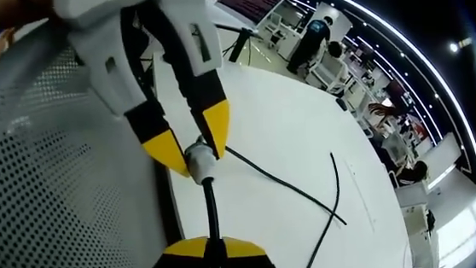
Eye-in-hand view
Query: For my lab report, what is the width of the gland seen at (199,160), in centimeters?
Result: About 2.1 centimeters
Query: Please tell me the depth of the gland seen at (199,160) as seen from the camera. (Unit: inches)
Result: About 4.9 inches
